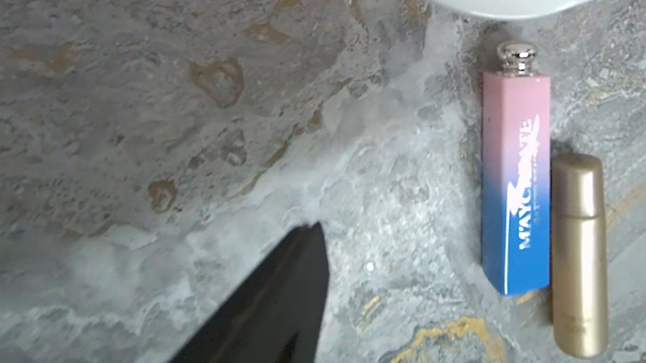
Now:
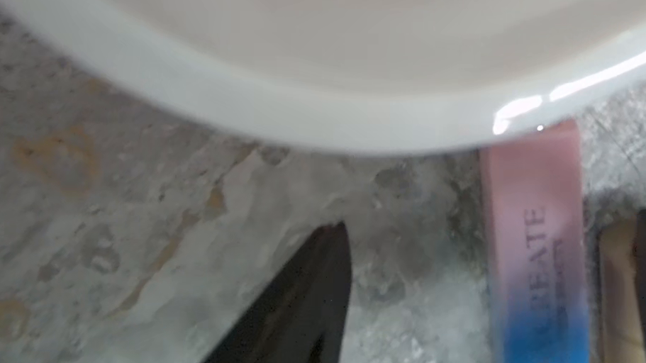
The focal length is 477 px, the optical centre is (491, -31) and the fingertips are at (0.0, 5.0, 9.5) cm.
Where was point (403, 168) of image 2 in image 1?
[435, 107]
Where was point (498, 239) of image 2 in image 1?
[502, 141]
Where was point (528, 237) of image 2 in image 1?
[520, 143]
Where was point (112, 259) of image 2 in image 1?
[242, 155]
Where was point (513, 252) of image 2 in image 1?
[511, 151]
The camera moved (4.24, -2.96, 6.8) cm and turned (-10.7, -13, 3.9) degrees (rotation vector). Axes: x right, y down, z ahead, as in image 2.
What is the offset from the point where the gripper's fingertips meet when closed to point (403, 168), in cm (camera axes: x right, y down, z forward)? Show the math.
In image 1: (435, 107)
Lens distortion: small
Without the rotation = (435, 107) rotated by (10.7, 13, -3.9) degrees = (550, 14)
Parallax in y = 14 - 168 = -154 px
Pixels from centre = 14 - (-31) = 45 px
Depth = (focal length × move down - pixels from centre × move ahead) / parallax = (477 × (-2.96) - 45 × 6.8) / (-154) = (-1411.92 - 306) / (-154) = -1717.92 / (-154) = 11.2 cm
Right of the camera ≈ -2.1 cm
Down from the camera ≈ 4.4 cm
Offset = (right, down, depth) - fingertips = (-2.1, 4.4, 11.2) - (0.0, 5.0, 9.5) = (-2.1, -0.6, 1.7) cm
Would the fingertips close on that exact spot? no
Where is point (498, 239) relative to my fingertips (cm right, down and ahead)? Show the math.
In image 1: (502, 141)
Lens distortion: small
Without the rotation = (502, 141) rotated by (10.7, 13, -3.9) degrees = (618, 45)
Parallax in y = 45 - 239 = -194 px
Pixels from centre = 45 - (-31) = 76 px
Depth = (focal length × move down - pixels from centre × move ahead) / parallax = (477 × (-2.96) - 76 × 6.8) / (-194) = (-1411.92 - 516.8) / (-194) = -1928.72 / (-194) = 9.9 cm
Right of the camera ≈ 0.1 cm
Down from the camera ≈ 5.3 cm
Offset = (right, down, depth) - fingertips = (0.1, 5.3, 9.9) - (0.0, 5.0, 9.5) = (0.1, 0.3, 0.4) cm
Would the fingertips close on that exact spot? yes
